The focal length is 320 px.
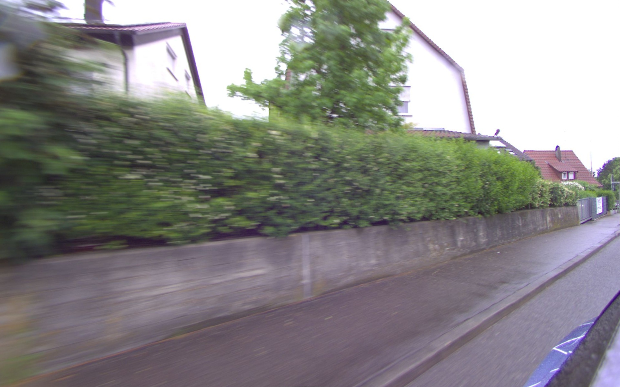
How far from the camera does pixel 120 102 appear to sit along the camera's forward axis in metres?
2.90

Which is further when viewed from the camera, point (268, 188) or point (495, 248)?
point (495, 248)

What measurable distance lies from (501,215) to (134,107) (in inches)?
367

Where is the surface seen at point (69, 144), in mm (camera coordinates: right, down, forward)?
(-1900, -348, 2581)

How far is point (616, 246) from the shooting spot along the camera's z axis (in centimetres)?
926

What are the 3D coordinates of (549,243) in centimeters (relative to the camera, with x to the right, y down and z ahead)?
(678, 143, 892)

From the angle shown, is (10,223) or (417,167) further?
(417,167)

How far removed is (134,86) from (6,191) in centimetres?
127

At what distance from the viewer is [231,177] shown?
3790mm

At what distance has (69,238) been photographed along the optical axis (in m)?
2.94

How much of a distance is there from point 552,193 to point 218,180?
45.6ft

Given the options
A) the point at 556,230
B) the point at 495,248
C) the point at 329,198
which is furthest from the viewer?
the point at 556,230

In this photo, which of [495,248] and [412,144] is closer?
[412,144]

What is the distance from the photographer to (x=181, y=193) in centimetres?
324

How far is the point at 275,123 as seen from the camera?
13.0 ft

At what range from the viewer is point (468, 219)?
7.56 metres

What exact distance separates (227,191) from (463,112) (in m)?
15.1

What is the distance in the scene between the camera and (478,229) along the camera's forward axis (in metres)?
7.84

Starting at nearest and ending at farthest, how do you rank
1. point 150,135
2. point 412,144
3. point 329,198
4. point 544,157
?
point 150,135
point 329,198
point 412,144
point 544,157

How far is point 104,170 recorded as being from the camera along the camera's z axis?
2.77m

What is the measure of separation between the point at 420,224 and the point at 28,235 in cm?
574

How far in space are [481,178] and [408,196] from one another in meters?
3.19

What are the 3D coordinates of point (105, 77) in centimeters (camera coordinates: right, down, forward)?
(-182, -98, 291)
